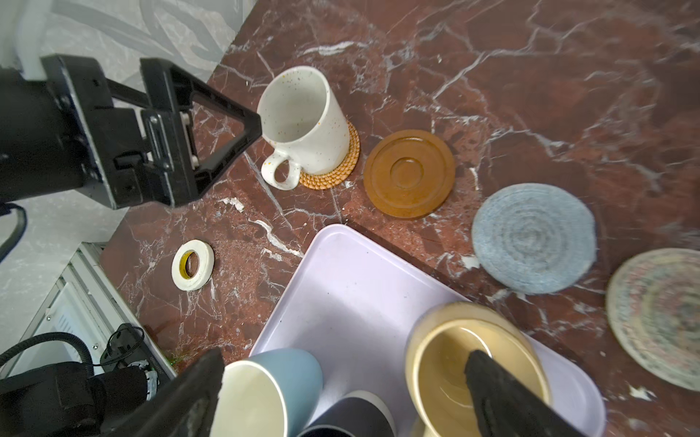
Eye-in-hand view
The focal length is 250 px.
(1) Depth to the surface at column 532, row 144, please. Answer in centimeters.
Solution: roughly 27.6 centimeters
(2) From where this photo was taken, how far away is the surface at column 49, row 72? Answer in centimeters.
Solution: roughly 11.3 centimeters
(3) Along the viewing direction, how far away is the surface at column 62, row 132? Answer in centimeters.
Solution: roughly 11.9 centimeters
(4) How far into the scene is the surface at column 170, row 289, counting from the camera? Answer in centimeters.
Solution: roughly 39.6 centimeters
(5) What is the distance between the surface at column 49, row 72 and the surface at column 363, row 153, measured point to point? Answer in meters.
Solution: roughly 0.282 meters
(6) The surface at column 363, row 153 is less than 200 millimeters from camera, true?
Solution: nope
